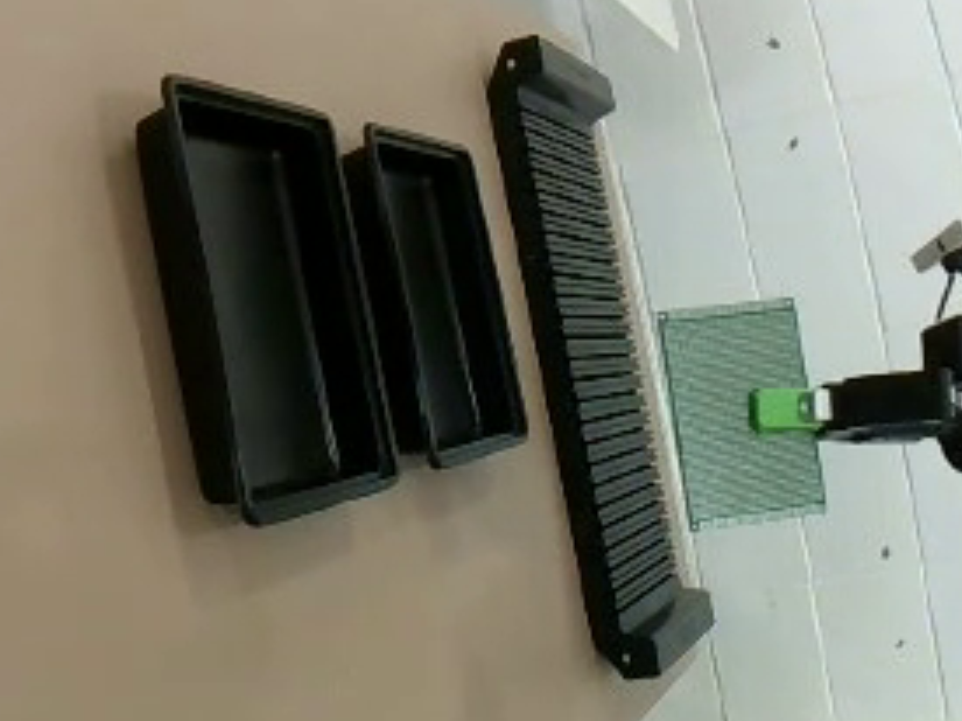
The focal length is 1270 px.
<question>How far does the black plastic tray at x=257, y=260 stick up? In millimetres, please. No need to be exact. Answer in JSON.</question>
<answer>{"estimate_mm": 28}</answer>
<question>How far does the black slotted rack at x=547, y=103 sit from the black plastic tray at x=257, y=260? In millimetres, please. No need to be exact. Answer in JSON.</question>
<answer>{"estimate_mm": 422}</answer>
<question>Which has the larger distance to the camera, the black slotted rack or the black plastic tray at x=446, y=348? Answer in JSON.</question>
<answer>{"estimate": "black slotted rack"}</answer>
